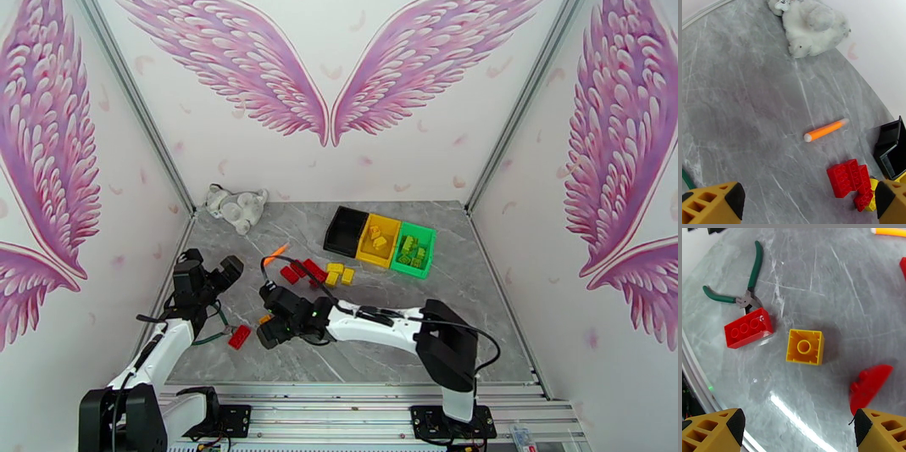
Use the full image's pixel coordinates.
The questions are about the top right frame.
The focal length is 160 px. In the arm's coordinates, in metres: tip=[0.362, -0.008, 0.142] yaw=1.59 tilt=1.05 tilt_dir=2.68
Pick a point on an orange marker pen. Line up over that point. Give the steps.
Orange marker pen: at (826, 130)
Where the gripper would land: (749, 180)
Offset right in the picture ≈ 0.138 m
Offset up in the picture ≈ 0.098 m
Picture right, in the arm's axes = (cos(yaw), sin(yaw)) = (cos(1.59), sin(1.59)) = (-0.019, 1.000)
Picture up, in the arm's axes = (-sin(yaw), cos(yaw)) = (-1.000, -0.019)
Move = offset right * picture right + offset up * picture up = 0.138 * (-0.019, 1.000) + 0.098 * (-1.000, -0.019) = (-0.101, 0.136) m
New position = tip + move = (0.362, -0.008) + (-0.101, 0.136) = (0.261, 0.128) m
Length of the move = sqrt((-0.101)^2 + 0.136^2) = 0.169 m
Lined up before moving (within 0.02 m)? 0.169 >= 0.02, so no
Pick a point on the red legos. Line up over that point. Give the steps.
Red legos: at (849, 178)
Where the gripper would land: (749, 180)
Offset right in the picture ≈ 0.199 m
Offset up in the picture ≈ 0.003 m
Picture right, in the arm's axes = (cos(yaw), sin(yaw)) = (cos(1.59), sin(1.59)) = (-0.019, 1.000)
Picture up, in the arm's axes = (-sin(yaw), cos(yaw)) = (-1.000, -0.019)
Move = offset right * picture right + offset up * picture up = 0.199 * (-0.019, 1.000) + 0.003 * (-1.000, -0.019) = (-0.007, 0.199) m
New position = tip + move = (0.362, -0.008) + (-0.007, 0.199) = (0.355, 0.191) m
Length of the move = sqrt((-0.007)^2 + 0.199^2) = 0.199 m
Lined up before moving (within 0.02 m)? 0.199 >= 0.02, so no
